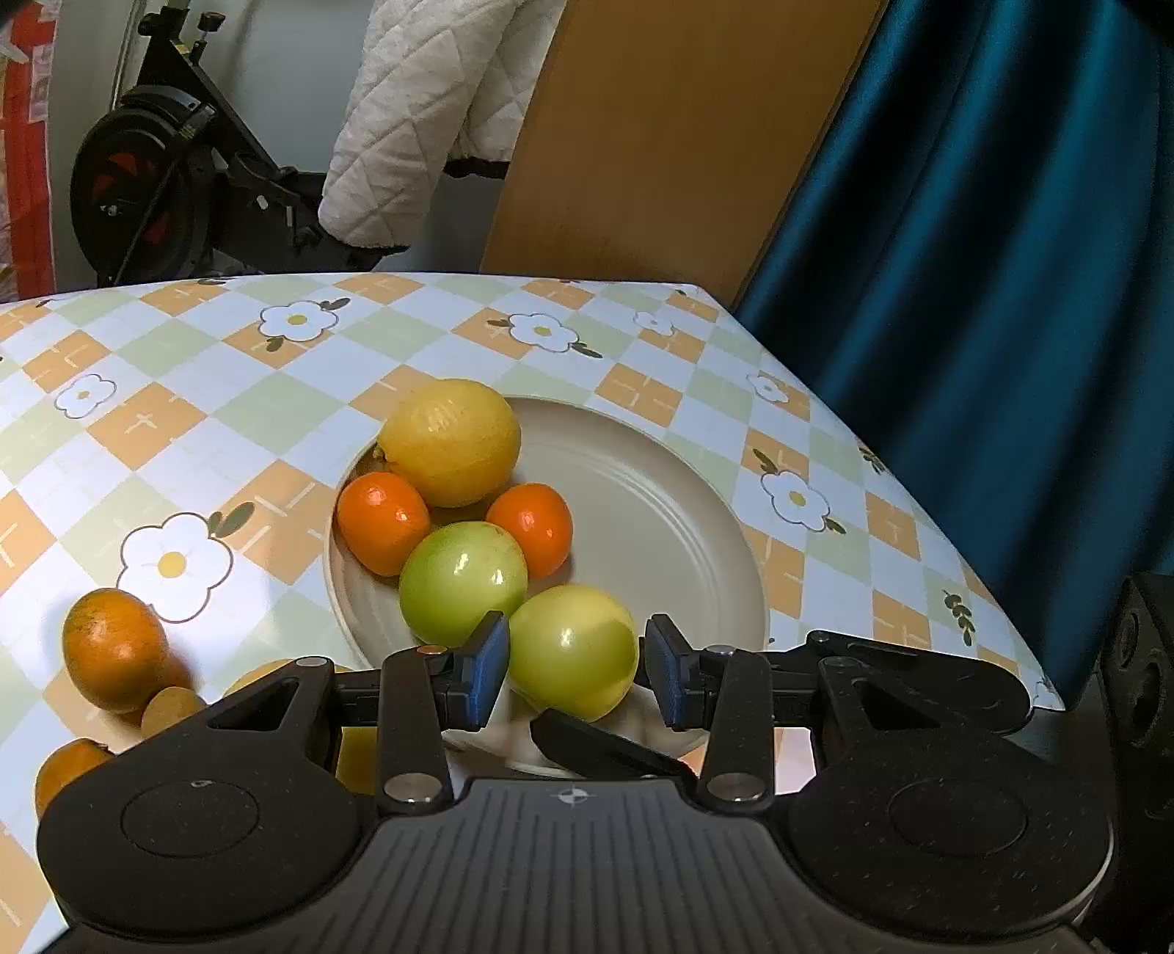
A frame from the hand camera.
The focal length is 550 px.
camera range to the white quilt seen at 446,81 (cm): 53.0
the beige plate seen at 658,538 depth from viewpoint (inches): 10.8
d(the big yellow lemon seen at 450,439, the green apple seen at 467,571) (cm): 6.2
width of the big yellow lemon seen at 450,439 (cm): 5.5
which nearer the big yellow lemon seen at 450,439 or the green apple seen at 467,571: green apple
